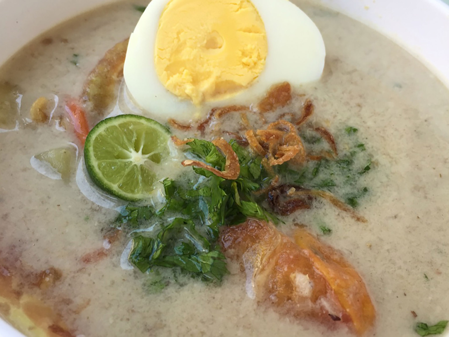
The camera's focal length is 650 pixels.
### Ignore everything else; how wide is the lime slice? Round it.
0.02 m.

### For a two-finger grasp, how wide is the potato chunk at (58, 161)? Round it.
0.01 m.

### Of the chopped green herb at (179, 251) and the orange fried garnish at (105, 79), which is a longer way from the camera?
The orange fried garnish.

